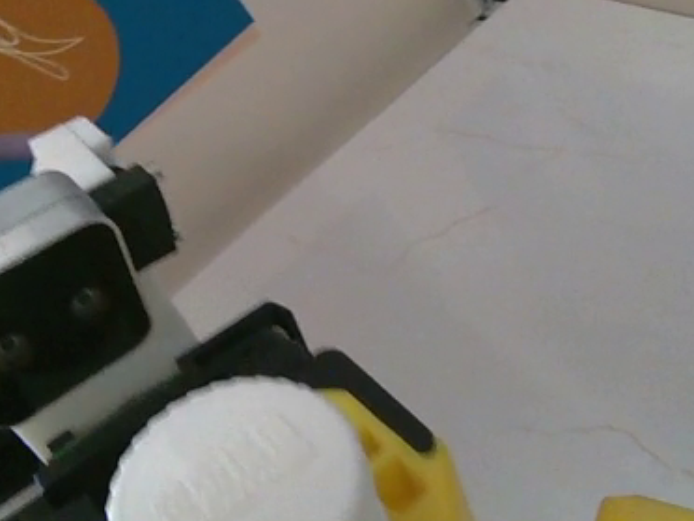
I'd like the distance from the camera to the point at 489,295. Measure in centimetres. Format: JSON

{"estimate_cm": 52.6}

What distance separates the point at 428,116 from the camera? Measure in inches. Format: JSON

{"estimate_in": 27.4}

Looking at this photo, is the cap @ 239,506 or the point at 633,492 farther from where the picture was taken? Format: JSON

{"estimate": "point at 633,492"}

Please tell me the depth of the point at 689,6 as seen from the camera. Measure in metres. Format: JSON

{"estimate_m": 0.617}

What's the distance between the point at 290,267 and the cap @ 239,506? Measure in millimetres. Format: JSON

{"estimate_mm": 554}

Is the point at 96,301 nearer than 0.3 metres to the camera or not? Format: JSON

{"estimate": true}

